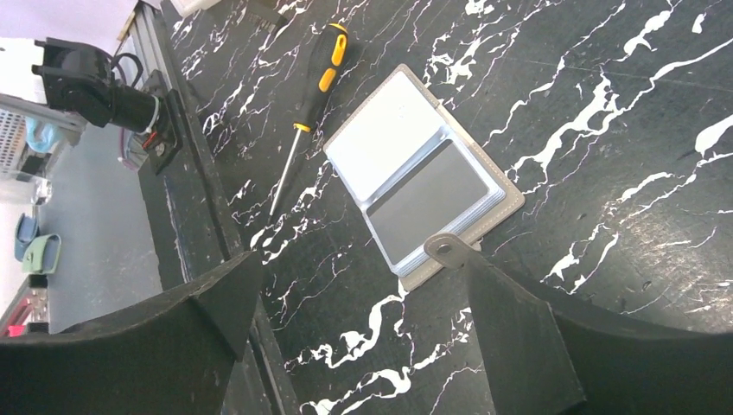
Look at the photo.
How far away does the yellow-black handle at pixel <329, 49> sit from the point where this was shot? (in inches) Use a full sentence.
The z-distance from the camera to the yellow-black handle at pixel <329, 49> is 13.5 inches.

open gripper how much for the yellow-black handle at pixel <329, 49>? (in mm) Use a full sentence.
For the yellow-black handle at pixel <329, 49>, the width is 27 millimeters.

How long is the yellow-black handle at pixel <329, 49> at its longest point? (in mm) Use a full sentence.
The real-world length of the yellow-black handle at pixel <329, 49> comes to approximately 102 millimeters.

